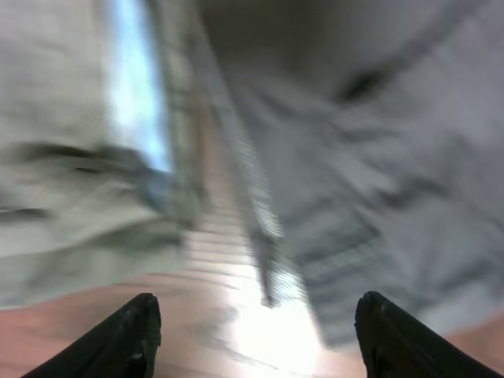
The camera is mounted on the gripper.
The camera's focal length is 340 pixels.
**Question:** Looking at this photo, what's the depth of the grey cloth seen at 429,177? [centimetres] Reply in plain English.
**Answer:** Maybe 22.6 cm.

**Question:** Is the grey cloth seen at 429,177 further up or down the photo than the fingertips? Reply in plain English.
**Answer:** In the photo, the grey cloth seen at 429,177 appears further up.

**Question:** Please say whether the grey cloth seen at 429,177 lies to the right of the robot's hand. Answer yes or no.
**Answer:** yes

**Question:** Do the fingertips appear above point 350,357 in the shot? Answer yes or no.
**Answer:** Yes.

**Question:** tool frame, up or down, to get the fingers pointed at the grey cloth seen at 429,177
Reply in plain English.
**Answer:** It's down.

